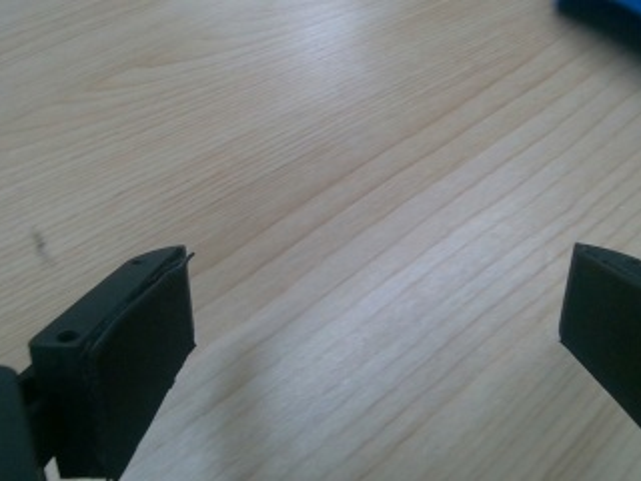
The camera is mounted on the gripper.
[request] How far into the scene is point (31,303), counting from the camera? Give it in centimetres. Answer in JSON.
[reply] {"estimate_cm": 13.4}
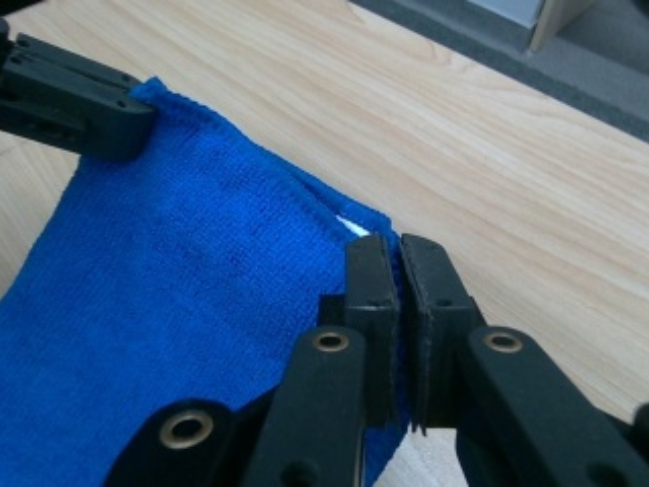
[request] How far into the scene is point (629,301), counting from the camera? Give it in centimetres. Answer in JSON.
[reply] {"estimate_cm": 20.6}
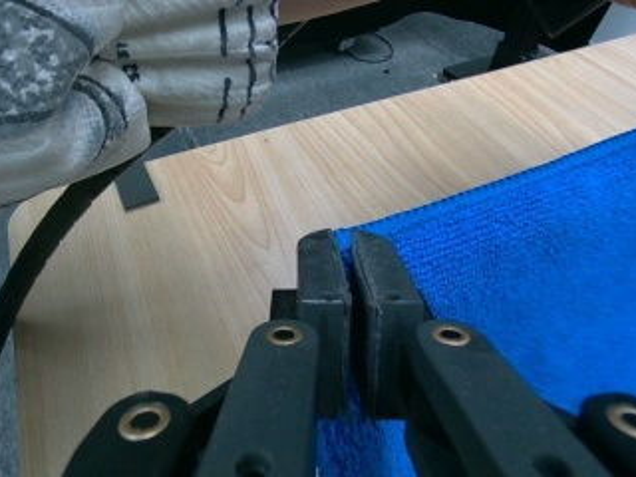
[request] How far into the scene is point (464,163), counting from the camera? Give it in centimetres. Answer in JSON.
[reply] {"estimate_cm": 28.8}
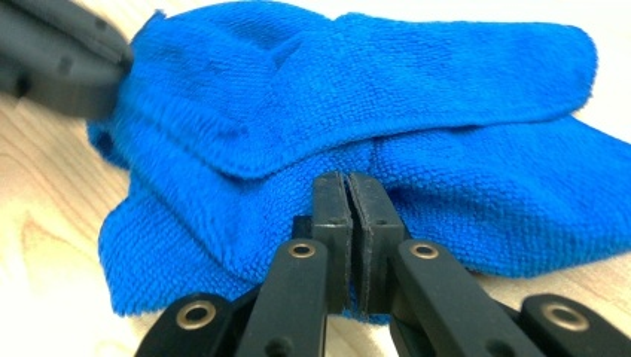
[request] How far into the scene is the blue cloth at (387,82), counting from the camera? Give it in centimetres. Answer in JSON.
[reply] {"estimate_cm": 10.0}
